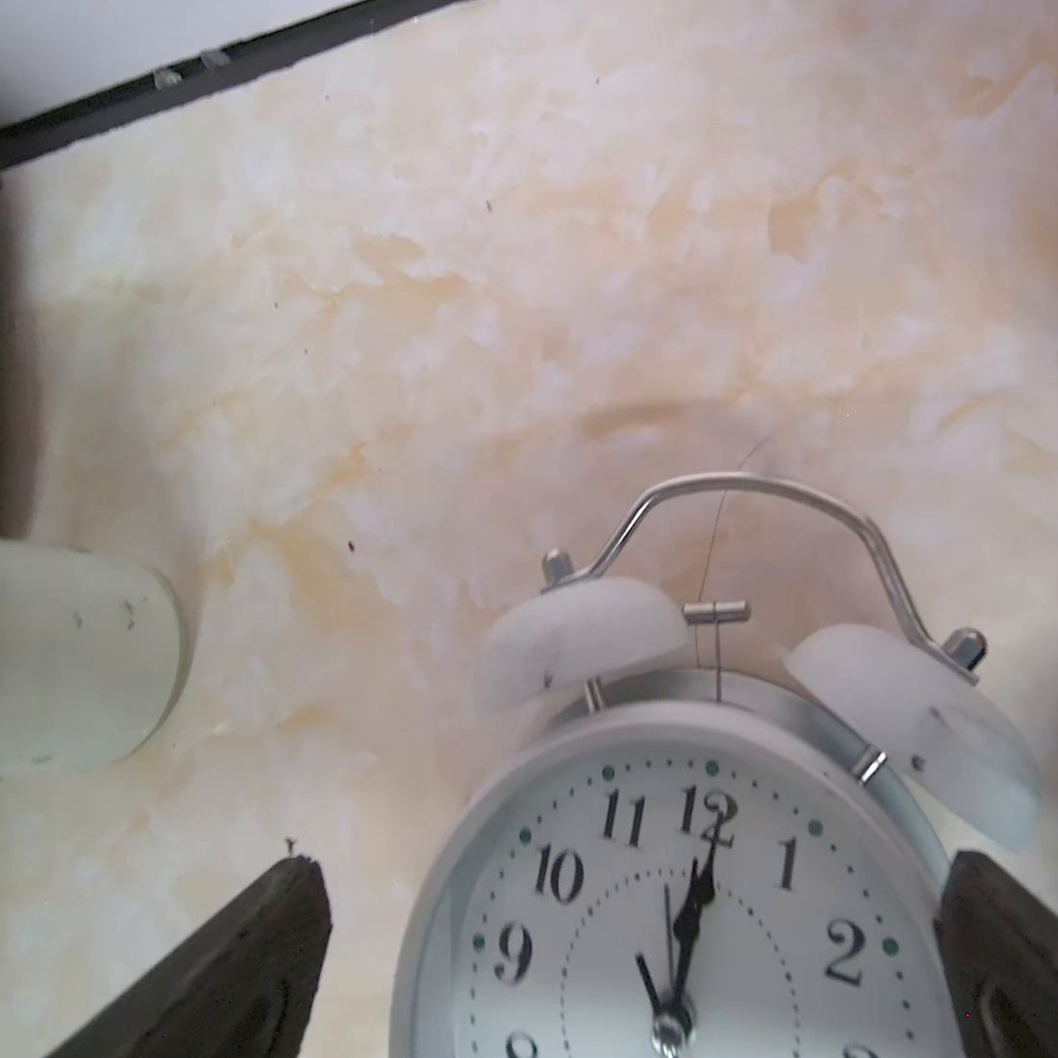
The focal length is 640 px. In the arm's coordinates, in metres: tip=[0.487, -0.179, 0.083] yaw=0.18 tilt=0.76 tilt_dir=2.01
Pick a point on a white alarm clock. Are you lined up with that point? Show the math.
White alarm clock: at (673, 950)
Spot straight below the gripper: (647, 867)
Gap right in the image ≈ 0.004 m
Gap up in the image ≈ -0.013 m
Image right, in the arm's axes = (cos(yaw), sin(yaw)) = (cos(0.18), sin(0.18)) = (0.984, 0.179)
Image up, in the arm's axes = (-sin(yaw), cos(yaw)) = (-0.179, 0.984)
Move = gap right * image right + gap up * image up = 0.004 * (0.984, 0.179) + (-0.013) * (-0.179, 0.984) = (0.006, -0.012) m
Target = tip + move = (0.487, -0.179) + (0.006, -0.012) = (0.493, -0.191) m
Distance to move = sqrt(0.006^2 + (-0.012)^2) = 0.013 m
Lined up (within 0.02 m)? 0.013 < 0.02, so yes
